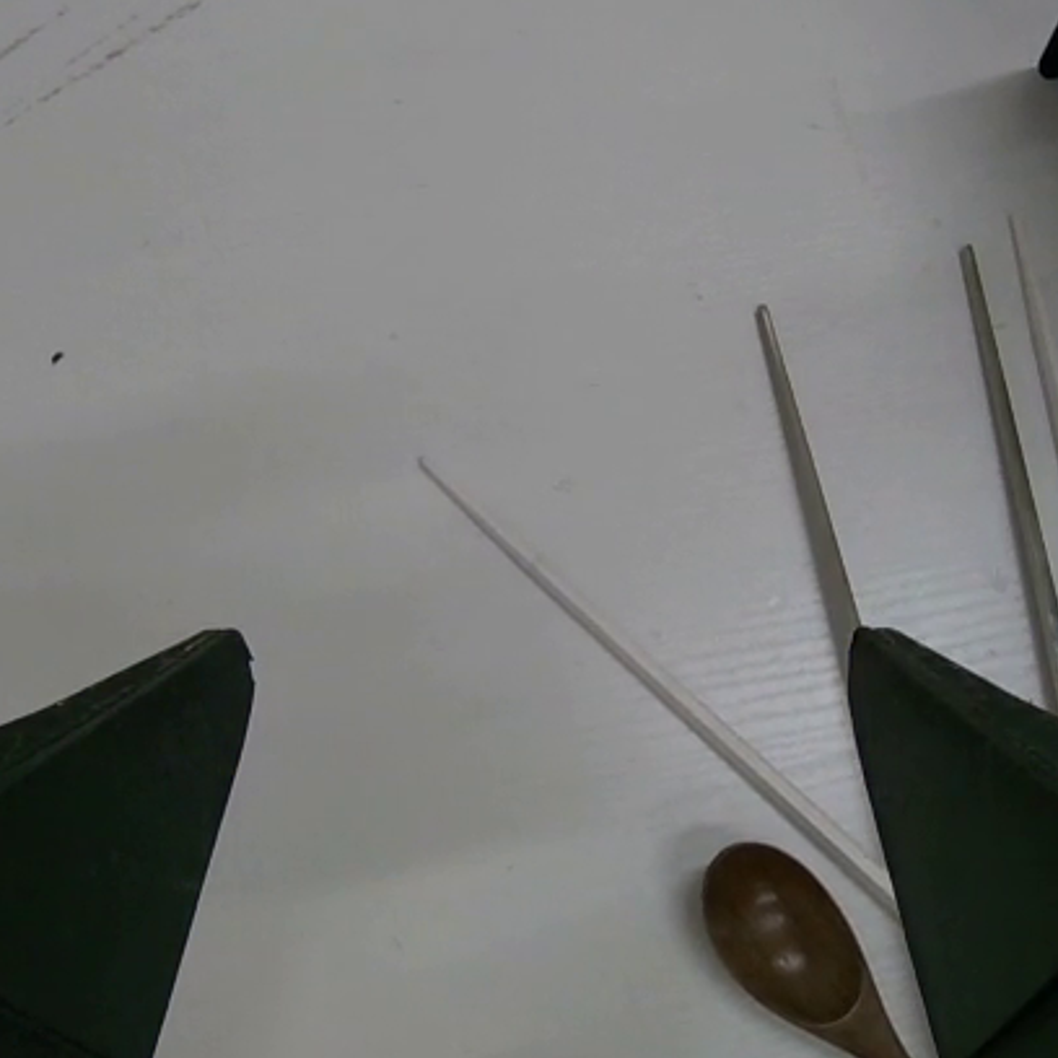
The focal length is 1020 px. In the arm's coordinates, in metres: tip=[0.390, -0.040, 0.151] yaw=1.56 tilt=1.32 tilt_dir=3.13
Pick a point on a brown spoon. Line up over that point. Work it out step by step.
Brown spoon: pixel (784, 940)
Where the gripper would land: (570, 812)
Gap right in the picture ≈ 0.052 m
Gap up in the picture ≈ -0.033 m
Picture right, in the arm's axes = (cos(yaw), sin(yaw)) = (cos(1.56), sin(1.56)) = (0.011, 1.000)
Picture up, in the arm's axes = (-sin(yaw), cos(yaw)) = (-1.000, 0.011)
Move = gap right × picture right + gap up × picture up = 0.052 × (0.011, 1.000) + (-0.033) × (-1.000, 0.011) = (0.034, 0.052) m
New position = tip + move = (0.390, -0.040) + (0.034, 0.052) = (0.424, 0.012) m
Length of the move = √(0.034² + 0.052²) = 0.062 m
Lined up before the move (within 0.02 m)? 0.062 ≥ 0.02, so no
